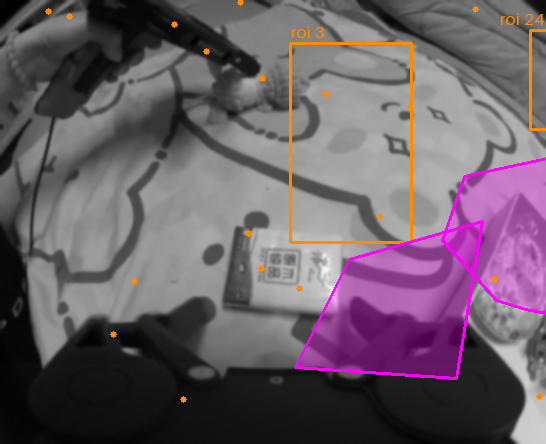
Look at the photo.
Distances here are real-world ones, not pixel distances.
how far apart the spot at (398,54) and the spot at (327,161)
About 11.3 inches apart.
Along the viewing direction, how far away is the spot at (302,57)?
It's roughly 12.8 inches from the lens.
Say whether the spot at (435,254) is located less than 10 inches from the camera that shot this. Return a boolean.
true
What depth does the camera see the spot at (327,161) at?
It's about 9.0 inches away.
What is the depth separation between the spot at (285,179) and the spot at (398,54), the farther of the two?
The spot at (398,54) sits 3.3 inches further back.
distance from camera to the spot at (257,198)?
Approximately 8.5 inches.
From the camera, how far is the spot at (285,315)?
6.7 inches, roughly.
